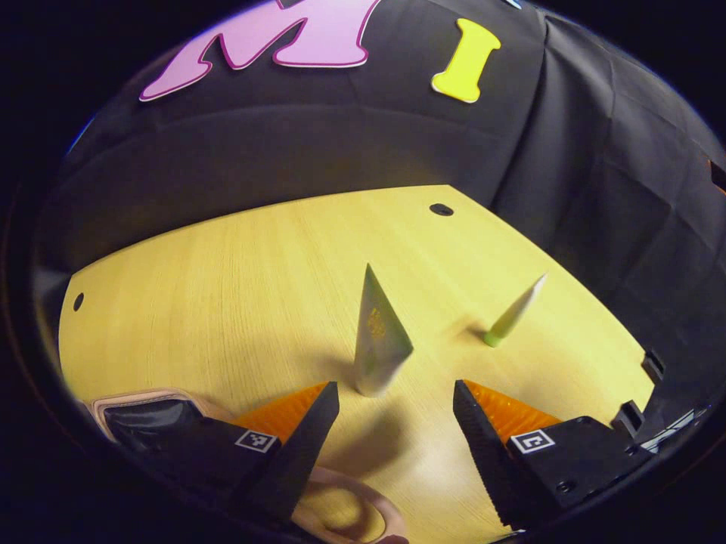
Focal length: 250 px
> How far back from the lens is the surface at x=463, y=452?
Around 15.9 cm.
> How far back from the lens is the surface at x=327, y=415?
Around 12.1 cm.
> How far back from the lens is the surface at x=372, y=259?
Around 35.4 cm.
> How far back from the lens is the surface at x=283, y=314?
Around 27.1 cm.
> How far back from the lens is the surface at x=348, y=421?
Around 18.7 cm.
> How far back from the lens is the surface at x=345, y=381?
Around 21.9 cm.
